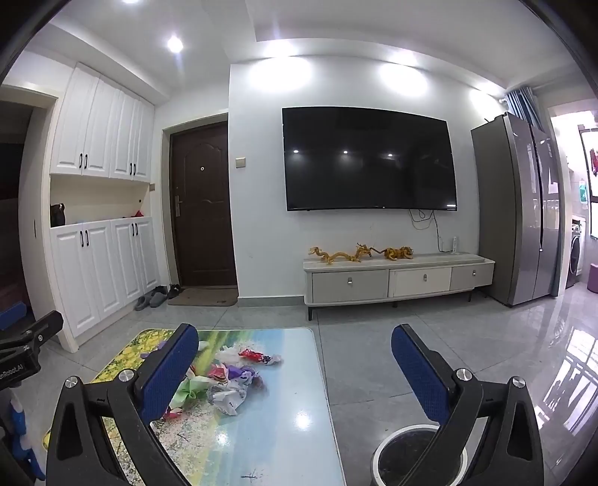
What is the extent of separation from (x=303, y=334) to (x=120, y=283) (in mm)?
1987

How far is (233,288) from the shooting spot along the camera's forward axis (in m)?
2.538

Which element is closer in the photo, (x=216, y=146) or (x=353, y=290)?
(x=353, y=290)

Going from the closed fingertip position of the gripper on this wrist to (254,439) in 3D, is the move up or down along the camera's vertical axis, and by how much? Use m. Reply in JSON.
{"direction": "down", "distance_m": 0.255}

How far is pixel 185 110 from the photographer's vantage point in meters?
2.040

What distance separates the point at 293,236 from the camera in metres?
1.887

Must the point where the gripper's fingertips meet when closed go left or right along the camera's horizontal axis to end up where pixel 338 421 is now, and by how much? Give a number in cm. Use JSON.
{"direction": "right", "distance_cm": 17.6}

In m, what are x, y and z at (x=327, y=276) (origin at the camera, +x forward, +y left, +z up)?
(1.639, -0.236, -0.114)

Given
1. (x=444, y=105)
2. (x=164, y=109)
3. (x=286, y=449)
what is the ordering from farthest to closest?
(x=164, y=109), (x=444, y=105), (x=286, y=449)

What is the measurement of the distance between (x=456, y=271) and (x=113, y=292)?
3026mm

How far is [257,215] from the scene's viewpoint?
6.144ft

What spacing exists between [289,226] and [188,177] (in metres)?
1.525

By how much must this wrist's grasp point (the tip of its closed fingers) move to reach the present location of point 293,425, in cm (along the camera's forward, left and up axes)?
(18.9, 0.4, -24.3)

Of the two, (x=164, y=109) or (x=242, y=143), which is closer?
(x=242, y=143)

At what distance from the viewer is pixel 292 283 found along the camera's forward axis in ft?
6.464

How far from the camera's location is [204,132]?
90.80 inches

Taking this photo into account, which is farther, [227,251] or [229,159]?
[227,251]

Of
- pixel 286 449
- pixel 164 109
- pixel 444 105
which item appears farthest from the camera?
pixel 164 109

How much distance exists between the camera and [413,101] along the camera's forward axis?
159.4 cm

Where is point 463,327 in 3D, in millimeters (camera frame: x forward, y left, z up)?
(1302, -1236, -492)

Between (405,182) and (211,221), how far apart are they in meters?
2.059

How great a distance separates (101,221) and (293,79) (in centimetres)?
212.8

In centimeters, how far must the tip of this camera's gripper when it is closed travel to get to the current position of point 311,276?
151.5

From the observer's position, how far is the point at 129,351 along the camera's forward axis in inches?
20.18

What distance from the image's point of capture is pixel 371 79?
5.157ft

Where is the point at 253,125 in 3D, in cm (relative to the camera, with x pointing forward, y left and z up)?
(172.3, 35.4, 117.0)

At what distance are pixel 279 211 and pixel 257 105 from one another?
3.281 feet
